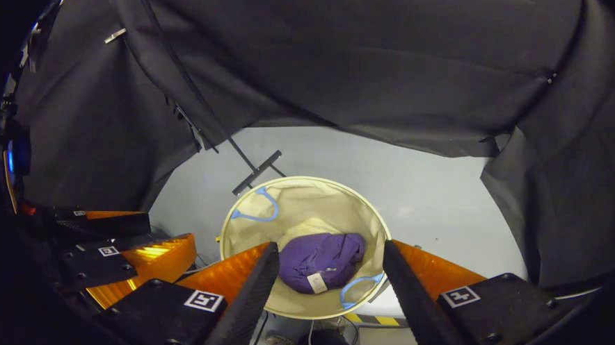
Input: Estimate the real-world distance between the point at (412,91) and the point at (506,169). Use meters. Answer in a sentence.
Output: I'd say 0.649 m.
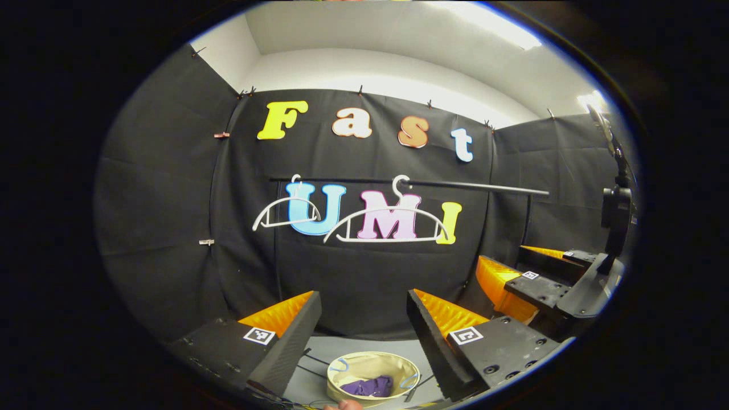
Input: Estimate the real-world distance between the point at (244,208) and the point at (404,279). Use meters. Answer in a sentence.
Output: I'd say 1.101 m.
